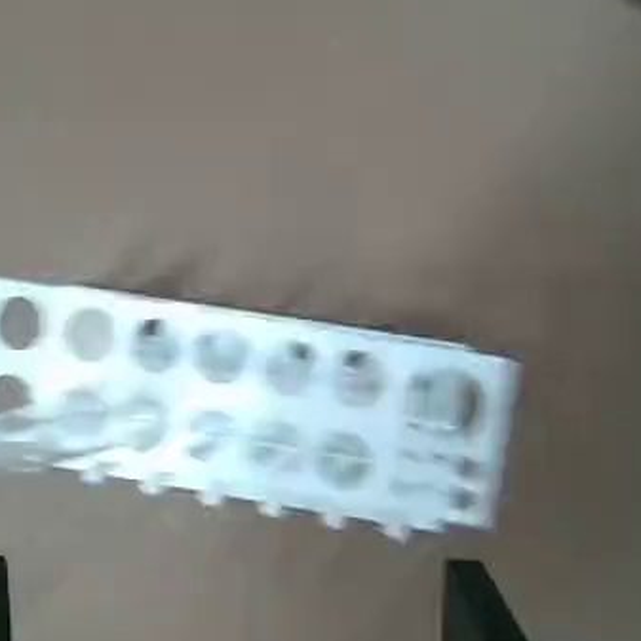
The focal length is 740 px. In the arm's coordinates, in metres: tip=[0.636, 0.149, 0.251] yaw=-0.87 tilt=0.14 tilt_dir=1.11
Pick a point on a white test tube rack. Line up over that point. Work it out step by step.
White test tube rack: pixel (238, 406)
Where the gripper would land: (277, 452)
Offset right in the image ~ -0.016 m
Offset up in the image ~ 0.019 m
Image right, in the arm's axes = (cos(yaw), sin(yaw)) = (cos(-0.87), sin(-0.87)) = (0.645, -0.764)
Image up, in the arm's axes = (-sin(yaw), cos(yaw)) = (0.764, 0.645)
Move = offset right * image right + offset up * image up = -0.016 * (0.645, -0.764) + 0.019 * (0.764, 0.645) = (0.004, 0.024) m
New position = tip + move = (0.636, 0.149) + (0.004, 0.024) = (0.640, 0.173) m
Distance to move = sqrt(0.004**2 + 0.024**2) = 0.024 m
Already lined up (within 0.02 m)? 0.024 >= 0.02, so no
